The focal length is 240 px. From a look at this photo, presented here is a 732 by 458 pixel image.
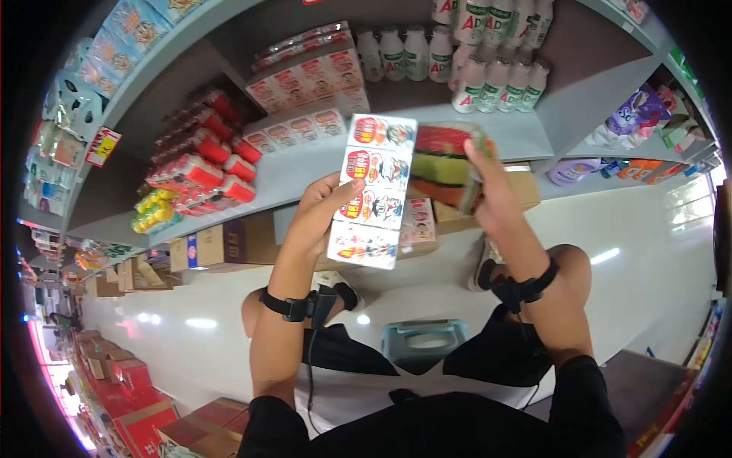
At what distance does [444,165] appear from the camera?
1.023ft

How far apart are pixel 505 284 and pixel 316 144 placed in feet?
1.468

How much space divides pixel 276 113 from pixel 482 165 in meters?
0.378

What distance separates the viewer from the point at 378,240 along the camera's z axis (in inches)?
11.63

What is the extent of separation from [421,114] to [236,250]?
63.5 cm

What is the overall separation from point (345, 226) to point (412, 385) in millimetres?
338

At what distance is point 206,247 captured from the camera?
59.0 centimetres

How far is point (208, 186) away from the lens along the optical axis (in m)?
0.358

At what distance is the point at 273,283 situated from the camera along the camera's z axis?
0.308 metres

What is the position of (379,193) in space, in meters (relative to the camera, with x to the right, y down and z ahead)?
(0.005, -0.057, 0.293)

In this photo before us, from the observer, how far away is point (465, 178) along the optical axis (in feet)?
1.016

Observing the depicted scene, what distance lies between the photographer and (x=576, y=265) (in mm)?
291

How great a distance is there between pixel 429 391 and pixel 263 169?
573mm

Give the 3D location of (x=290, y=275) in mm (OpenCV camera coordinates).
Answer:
(-116, 50, 301)

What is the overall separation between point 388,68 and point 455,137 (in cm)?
27.2

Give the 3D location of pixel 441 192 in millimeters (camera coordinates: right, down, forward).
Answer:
(100, -71, 343)

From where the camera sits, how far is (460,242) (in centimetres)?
85.4

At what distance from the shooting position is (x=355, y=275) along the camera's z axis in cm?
91.9
